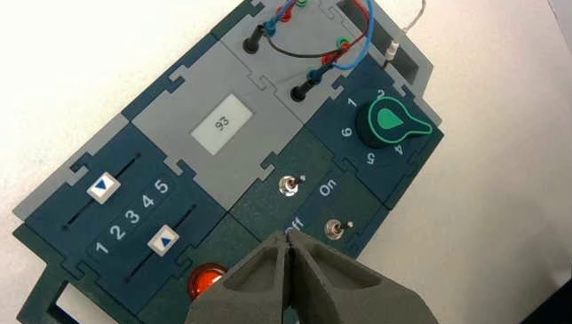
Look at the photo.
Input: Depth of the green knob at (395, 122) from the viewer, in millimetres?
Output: Estimated at 343 mm.
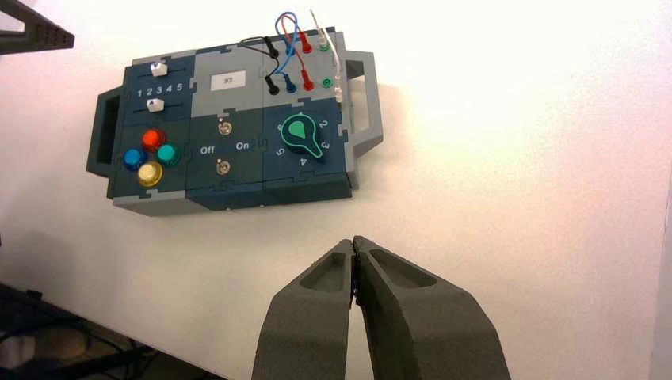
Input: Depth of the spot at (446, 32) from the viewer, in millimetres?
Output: Estimated at 502 mm.
